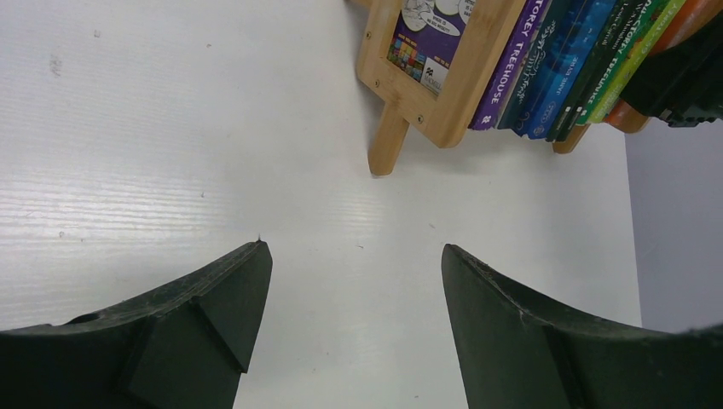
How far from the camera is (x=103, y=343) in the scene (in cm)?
5.7

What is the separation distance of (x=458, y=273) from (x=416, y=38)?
0.839 ft

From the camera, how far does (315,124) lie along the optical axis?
34.5 cm

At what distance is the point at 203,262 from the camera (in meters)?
0.283

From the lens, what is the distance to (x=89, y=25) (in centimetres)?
25.7

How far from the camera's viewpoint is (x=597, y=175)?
0.628 m

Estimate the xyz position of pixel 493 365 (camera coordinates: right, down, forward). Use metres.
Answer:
(0.030, 0.037, 0.086)

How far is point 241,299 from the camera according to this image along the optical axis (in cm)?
11.7

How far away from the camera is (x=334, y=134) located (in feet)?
1.168

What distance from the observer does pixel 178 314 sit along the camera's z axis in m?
0.080

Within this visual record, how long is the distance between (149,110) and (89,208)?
8.2 cm

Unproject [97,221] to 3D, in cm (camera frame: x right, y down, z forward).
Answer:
(-18.3, 0.8, 24.9)

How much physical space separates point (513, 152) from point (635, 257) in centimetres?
39.6

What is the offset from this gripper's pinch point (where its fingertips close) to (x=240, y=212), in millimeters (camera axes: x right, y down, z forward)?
(-98, -13, 152)

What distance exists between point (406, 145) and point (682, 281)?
23.59 inches

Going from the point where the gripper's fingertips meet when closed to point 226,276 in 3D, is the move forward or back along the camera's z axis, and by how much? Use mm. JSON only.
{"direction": "back", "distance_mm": 45}

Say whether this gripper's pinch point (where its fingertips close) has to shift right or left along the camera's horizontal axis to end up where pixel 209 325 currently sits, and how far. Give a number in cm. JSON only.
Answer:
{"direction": "left", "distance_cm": 3.6}

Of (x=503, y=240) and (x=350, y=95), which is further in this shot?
(x=503, y=240)

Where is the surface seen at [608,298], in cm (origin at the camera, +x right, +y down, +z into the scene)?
(40.2, 15.0, 60.9)

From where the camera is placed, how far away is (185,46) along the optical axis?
290mm

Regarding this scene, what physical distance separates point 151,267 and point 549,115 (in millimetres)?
331

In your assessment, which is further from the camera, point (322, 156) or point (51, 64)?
point (322, 156)

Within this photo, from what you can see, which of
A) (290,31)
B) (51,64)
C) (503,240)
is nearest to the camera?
(51,64)

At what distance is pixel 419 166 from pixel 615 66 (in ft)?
0.657

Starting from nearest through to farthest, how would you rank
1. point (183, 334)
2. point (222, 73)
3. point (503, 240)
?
1. point (183, 334)
2. point (222, 73)
3. point (503, 240)

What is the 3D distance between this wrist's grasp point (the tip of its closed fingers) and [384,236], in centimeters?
22.9

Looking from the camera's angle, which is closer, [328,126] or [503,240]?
[328,126]
